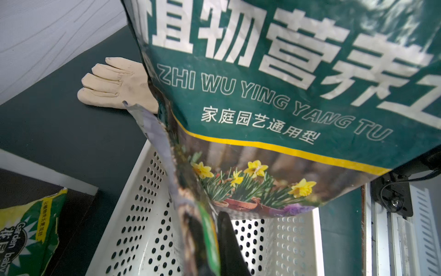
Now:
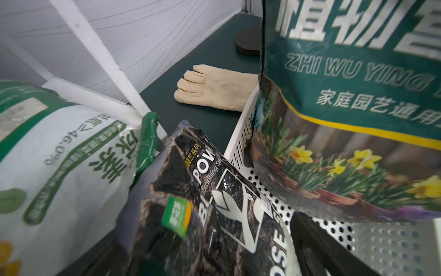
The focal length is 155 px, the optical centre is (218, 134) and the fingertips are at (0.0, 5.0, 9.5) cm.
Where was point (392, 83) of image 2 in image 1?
[264, 101]
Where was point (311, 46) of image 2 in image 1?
[181, 58]
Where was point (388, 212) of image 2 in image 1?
[279, 211]
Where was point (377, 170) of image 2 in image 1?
[267, 177]
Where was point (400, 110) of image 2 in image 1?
[274, 126]
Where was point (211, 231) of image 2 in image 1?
out of view
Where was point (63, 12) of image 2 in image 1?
out of view
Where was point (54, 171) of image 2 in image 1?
out of view
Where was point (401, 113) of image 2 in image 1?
[275, 128]
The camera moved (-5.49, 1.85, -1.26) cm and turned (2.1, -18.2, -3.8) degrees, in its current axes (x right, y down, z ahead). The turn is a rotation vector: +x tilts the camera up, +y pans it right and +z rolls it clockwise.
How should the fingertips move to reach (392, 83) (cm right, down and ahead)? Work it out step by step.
In image 1: (264, 101)
Lens distortion: small
With the camera's turn undone = (264, 101) rotated by (-2.1, 18.2, 3.8) degrees = (327, 107)
Disparity in x = 327 - 392 = -65 px
Pixels from centre = 327 - 218 = 109 px
Depth = (focal length * move right - pixels from centre * move ahead) / disparity = (155 * (-5.49) - 109 * (-1.26)) / (-65) = (-850.95 - (-137.34)) / (-65) = -713.61 / (-65) = 11.0 cm
Right of the camera: about 12.5 cm
Down from the camera: about -3.4 cm
From the fingertips = (right, down, depth) - fingertips = (12.5, -3.4, 11.0) - (0.0, 5.0, 9.5) = (12.5, -8.4, 1.5) cm
Between the fingers? no
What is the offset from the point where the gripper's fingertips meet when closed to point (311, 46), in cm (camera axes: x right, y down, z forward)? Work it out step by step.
In image 1: (181, 58)
Lens distortion: small
With the camera's turn undone = (181, 58) rotated by (-2.1, 18.2, 3.8) degrees = (236, 66)
Disparity in x = 236 - 311 = -75 px
Pixels from centre = 236 - 218 = 18 px
Depth = (focal length * move right - pixels from centre * move ahead) / disparity = (155 * (-5.49) - 18 * (-1.26)) / (-75) = (-850.95 - (-22.68)) / (-75) = -828.27 / (-75) = 11.0 cm
Right of the camera: about 6.7 cm
Down from the camera: about -5.9 cm
From the fingertips = (right, down, depth) - fingertips = (6.7, -5.9, 11.0) - (0.0, 5.0, 9.5) = (6.7, -10.9, 1.5) cm
Between the fingers? no
